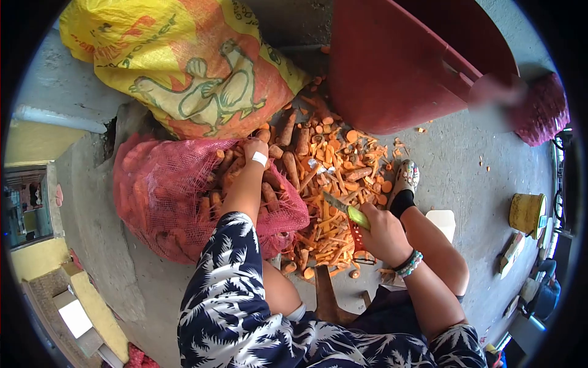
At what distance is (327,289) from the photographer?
551 mm

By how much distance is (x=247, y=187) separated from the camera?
36.3 cm

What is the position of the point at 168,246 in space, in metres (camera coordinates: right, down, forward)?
(-0.365, 0.176, 0.452)

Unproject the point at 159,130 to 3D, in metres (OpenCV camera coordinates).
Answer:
(-0.659, -0.284, 0.741)

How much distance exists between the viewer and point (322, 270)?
0.655 meters

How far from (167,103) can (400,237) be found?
56.9cm

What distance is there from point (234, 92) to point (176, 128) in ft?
0.716

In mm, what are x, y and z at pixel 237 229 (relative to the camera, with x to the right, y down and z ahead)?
(-79, 62, 263)

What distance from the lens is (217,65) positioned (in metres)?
0.370

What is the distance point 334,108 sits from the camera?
2.093ft

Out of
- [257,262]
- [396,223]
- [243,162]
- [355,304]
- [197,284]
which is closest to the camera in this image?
[197,284]

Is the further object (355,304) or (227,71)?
(355,304)

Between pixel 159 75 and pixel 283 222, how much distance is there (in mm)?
512

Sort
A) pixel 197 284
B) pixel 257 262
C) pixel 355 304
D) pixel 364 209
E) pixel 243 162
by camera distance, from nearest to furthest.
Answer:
1. pixel 197 284
2. pixel 257 262
3. pixel 364 209
4. pixel 243 162
5. pixel 355 304

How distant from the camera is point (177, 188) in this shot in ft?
1.469

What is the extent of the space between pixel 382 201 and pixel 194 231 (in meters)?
0.629

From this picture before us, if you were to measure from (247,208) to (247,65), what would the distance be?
34.4 centimetres

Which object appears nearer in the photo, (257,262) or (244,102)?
(257,262)

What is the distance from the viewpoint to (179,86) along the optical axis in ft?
1.219

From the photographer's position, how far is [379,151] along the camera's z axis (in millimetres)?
634

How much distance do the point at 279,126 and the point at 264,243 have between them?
41.4 centimetres

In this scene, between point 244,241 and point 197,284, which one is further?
point 244,241

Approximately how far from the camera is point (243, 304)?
0.155 metres
